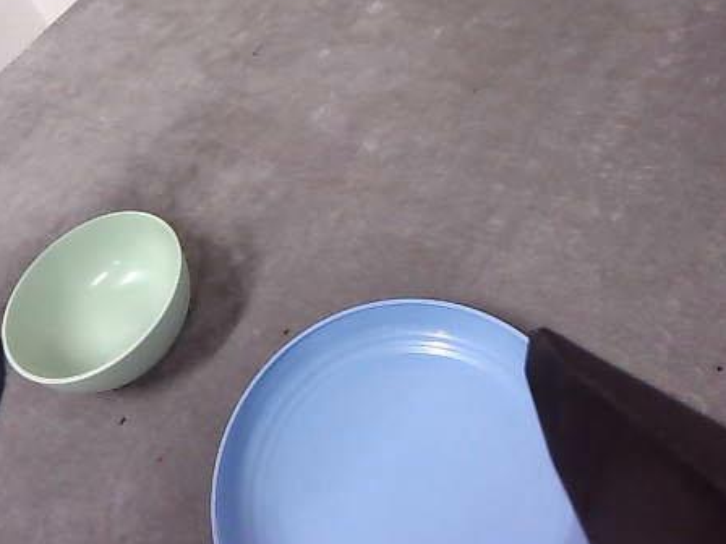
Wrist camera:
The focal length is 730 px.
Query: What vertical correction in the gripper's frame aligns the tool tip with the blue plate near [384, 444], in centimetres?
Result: 21 cm down.
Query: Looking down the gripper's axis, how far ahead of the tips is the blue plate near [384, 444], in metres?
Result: ~0.21 m.
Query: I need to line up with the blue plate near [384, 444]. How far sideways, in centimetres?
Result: 6 cm to the right.
